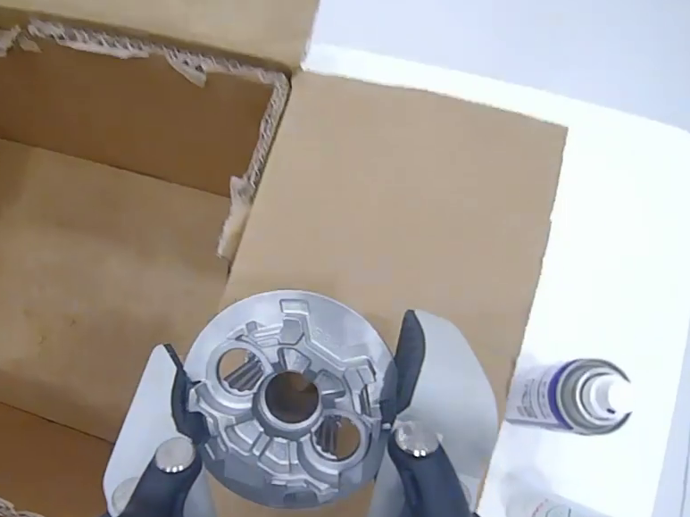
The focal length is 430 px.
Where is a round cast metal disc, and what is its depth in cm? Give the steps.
Pixel: (291, 410)
Edges: (290, 291), (290, 507)
Apparent size = 507 - 291 = 216 px
True size ≈ 5.6 cm
Distance from the camera = focal length × true size / apparent size = 430 × 5.6 / 216 = 11.1 cm
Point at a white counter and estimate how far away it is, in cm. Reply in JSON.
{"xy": [613, 255], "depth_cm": 33.1}
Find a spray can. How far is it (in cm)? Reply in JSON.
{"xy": [571, 397], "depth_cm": 23.0}
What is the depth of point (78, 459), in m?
0.283
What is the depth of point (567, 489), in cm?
31.0
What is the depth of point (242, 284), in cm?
17.7
